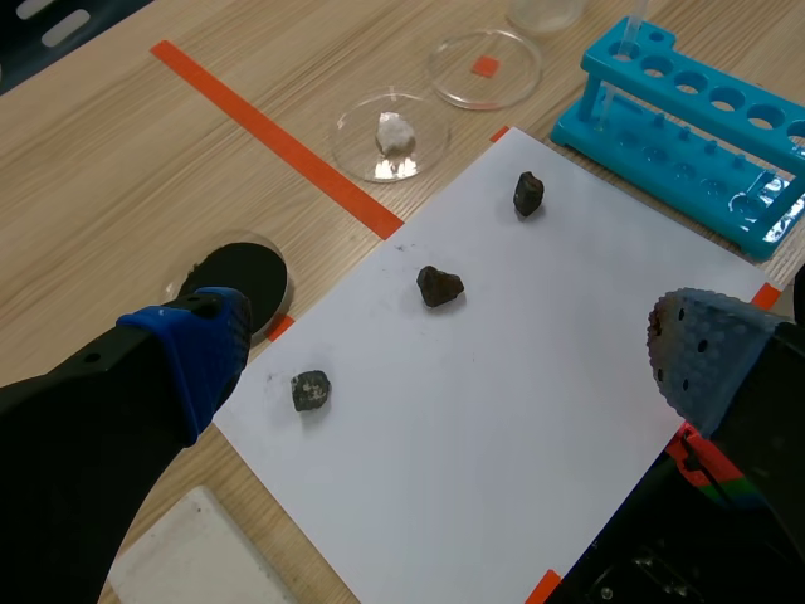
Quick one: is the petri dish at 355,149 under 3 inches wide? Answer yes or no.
no

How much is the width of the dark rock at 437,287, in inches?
1.0 inches

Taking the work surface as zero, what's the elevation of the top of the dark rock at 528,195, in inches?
0.8 inches

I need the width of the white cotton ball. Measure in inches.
1.1 inches

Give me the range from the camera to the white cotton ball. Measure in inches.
14.4 inches

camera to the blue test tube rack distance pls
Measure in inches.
13.0 inches

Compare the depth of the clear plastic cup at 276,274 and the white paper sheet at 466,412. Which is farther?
the clear plastic cup

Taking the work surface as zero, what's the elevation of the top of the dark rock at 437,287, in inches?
0.8 inches

